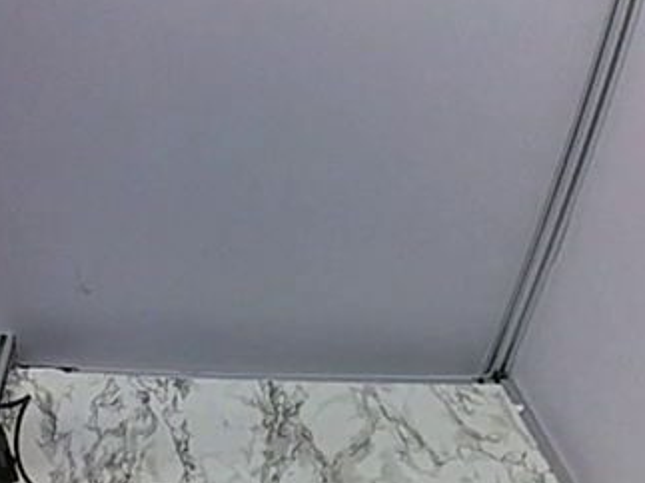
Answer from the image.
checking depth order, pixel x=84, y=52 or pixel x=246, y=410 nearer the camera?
Pixel x=84, y=52
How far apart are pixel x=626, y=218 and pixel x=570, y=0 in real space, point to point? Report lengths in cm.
29 cm
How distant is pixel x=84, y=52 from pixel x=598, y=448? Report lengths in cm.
78 cm
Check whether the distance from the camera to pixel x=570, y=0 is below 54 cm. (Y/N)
N
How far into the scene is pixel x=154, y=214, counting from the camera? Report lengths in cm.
84 cm
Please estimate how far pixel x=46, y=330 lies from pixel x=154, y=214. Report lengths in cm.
23 cm
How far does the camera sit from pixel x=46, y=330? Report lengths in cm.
89 cm
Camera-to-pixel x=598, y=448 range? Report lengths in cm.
80 cm
